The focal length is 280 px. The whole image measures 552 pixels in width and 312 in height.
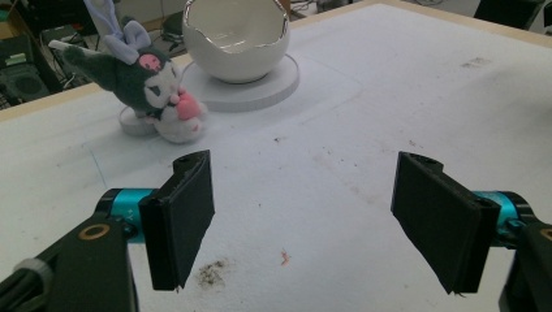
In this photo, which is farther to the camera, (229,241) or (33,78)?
(33,78)

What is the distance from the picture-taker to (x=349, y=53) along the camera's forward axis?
46.4 cm

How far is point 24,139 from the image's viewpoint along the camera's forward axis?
0.33 meters

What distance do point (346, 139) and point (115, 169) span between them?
24.4 centimetres

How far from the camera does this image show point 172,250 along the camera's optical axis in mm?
72

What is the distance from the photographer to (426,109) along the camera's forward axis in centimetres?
34.6

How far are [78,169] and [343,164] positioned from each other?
26.9cm

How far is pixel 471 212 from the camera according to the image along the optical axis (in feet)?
0.23

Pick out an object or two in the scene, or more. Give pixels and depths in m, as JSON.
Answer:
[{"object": "doll", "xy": [146, 83], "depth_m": 0.256}]

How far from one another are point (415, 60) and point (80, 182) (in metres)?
0.48

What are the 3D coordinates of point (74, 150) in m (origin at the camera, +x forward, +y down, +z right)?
(0.310, -0.007, -0.223)

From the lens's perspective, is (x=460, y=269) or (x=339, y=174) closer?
(x=460, y=269)

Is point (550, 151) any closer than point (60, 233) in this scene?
No

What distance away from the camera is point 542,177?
263 mm

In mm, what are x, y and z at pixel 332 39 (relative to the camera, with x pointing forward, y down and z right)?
(510, -211, 102)

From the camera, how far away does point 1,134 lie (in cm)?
33.6

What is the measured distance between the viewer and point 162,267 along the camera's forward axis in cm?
7.2

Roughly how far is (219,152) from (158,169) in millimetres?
63
